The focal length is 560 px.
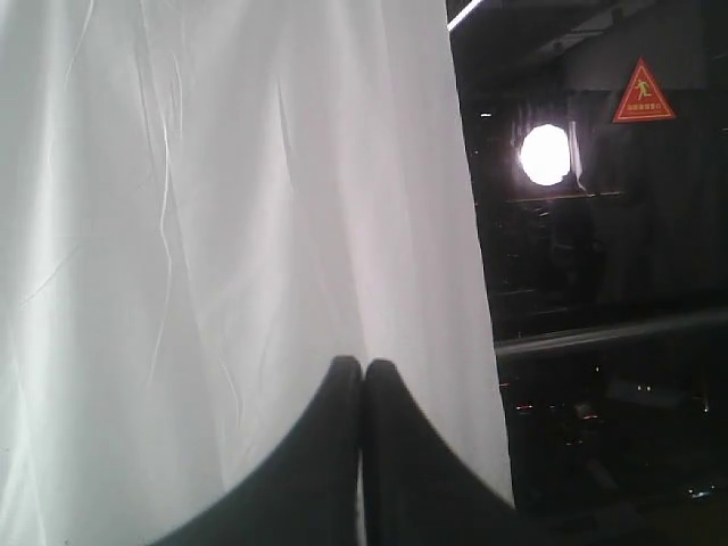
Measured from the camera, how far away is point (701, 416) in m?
2.307

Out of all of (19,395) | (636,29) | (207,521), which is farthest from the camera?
(636,29)

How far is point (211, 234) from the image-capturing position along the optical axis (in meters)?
0.769

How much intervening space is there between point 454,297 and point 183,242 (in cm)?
37.8

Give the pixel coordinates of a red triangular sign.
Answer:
[643, 93]

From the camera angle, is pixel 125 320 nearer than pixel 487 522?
No

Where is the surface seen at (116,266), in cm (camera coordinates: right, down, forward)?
(-32.3, 2.3, 74.3)

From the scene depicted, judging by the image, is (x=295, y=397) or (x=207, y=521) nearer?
(x=207, y=521)

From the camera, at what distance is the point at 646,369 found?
228.8cm

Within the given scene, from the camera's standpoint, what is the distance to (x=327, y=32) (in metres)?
0.724

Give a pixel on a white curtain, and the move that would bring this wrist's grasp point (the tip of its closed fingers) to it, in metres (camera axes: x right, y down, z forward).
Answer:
(228,228), offset (-0.184, -0.062, 0.652)

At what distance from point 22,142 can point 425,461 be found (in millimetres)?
762

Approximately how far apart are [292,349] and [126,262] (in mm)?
249

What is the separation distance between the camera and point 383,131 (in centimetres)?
73.0

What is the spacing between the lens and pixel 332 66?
728 millimetres

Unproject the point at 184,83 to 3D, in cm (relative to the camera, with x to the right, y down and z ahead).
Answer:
(-22.7, -21.3, 72.3)

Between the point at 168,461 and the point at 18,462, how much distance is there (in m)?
0.194

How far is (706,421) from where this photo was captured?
7.543 feet

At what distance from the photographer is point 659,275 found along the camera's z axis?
2.152 meters
